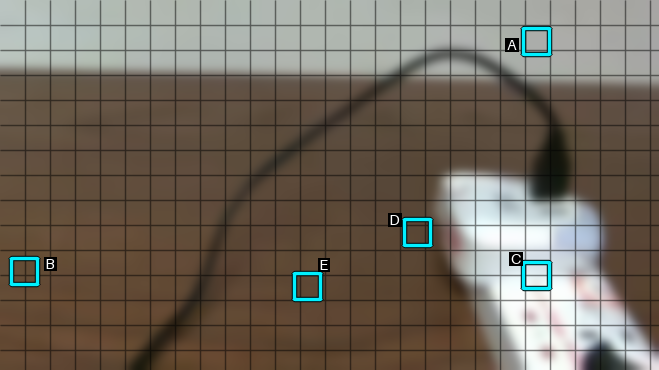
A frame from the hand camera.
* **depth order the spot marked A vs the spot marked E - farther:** the spot marked A
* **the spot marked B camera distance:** 36.0 cm
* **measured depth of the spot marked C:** 35.3 cm
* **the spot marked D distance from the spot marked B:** 23.0 cm
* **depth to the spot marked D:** 42.9 cm
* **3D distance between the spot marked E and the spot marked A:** 36.3 cm
